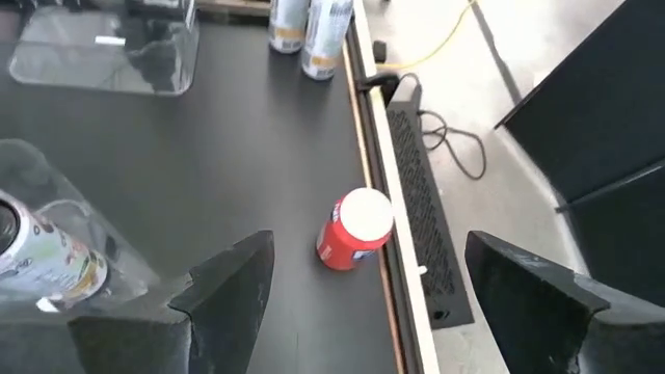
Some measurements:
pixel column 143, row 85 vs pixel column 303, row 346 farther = Pixel column 143, row 85
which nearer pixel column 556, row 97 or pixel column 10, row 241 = Pixel column 10, row 241
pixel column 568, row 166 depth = 154 centimetres
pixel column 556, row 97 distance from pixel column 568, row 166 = 33 centimetres
